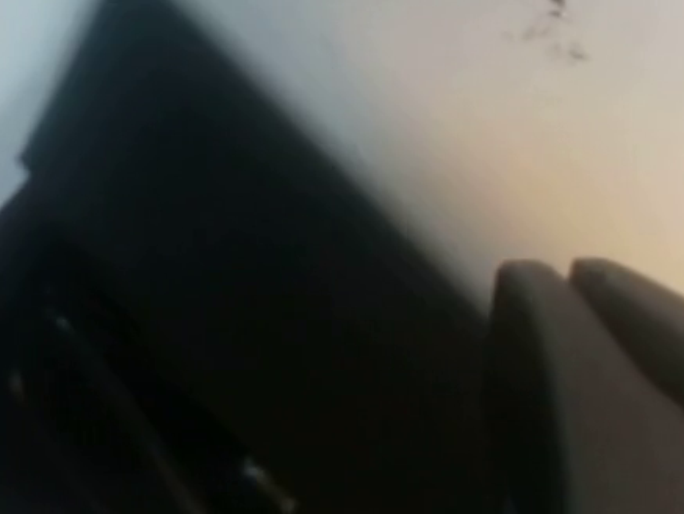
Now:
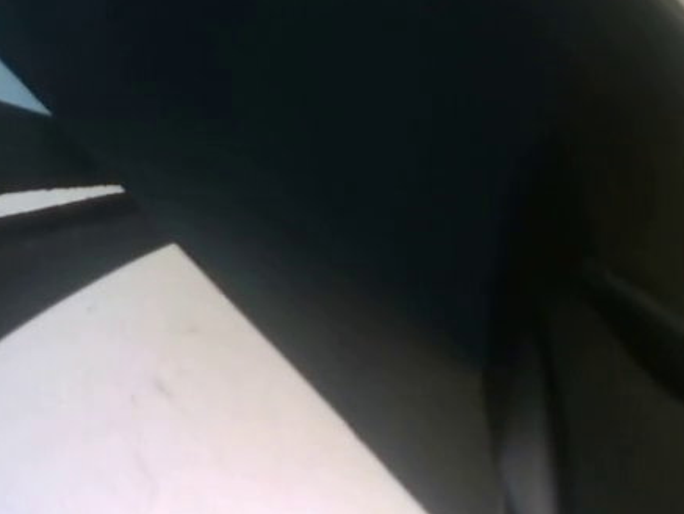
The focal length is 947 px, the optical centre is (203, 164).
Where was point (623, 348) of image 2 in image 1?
on the gripper
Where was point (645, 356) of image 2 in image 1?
on the gripper
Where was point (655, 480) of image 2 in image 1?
on the gripper
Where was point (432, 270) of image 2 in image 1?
out of view
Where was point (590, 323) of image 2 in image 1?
on the gripper
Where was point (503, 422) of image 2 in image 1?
on the gripper
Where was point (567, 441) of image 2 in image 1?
on the gripper
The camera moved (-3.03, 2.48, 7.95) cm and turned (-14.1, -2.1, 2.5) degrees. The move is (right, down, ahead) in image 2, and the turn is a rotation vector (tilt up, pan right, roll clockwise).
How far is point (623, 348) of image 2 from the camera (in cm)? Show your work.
Same point in image 1: it moves with the camera, so can't triangulate
Depth by eye ≈ 9.5 cm
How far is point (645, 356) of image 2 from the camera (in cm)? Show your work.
Same point in image 1: it moves with the camera, so can't triangulate
Depth by eye ≈ 9.5 cm
